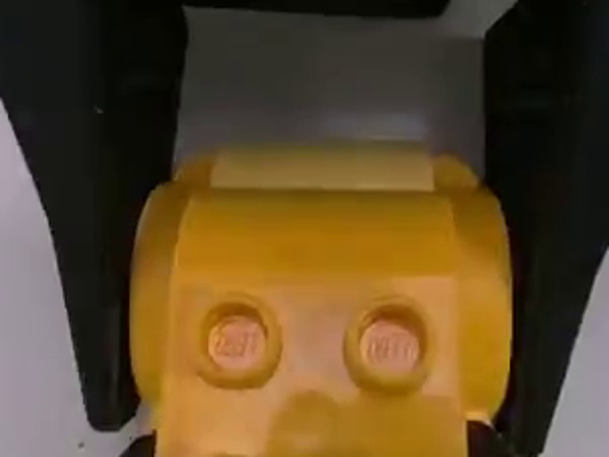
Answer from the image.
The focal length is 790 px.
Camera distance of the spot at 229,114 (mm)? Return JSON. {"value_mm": 155}
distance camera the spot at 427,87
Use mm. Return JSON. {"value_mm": 156}
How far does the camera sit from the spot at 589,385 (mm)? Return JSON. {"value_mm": 137}
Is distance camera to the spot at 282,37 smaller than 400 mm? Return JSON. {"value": true}
